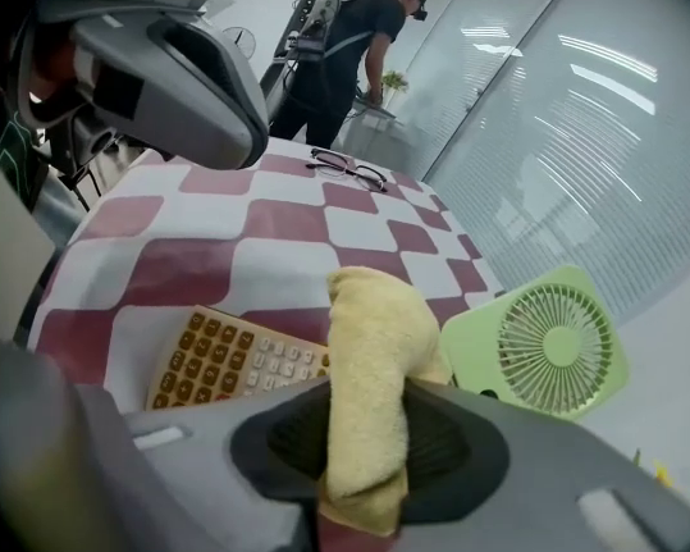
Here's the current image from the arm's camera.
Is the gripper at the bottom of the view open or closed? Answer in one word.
Closed
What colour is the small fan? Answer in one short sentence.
The fan is light green.
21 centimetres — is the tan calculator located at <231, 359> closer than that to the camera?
yes
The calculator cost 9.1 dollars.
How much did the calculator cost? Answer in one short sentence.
The calculator cost 9.1 dollars.
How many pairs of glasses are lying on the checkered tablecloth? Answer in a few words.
One pair
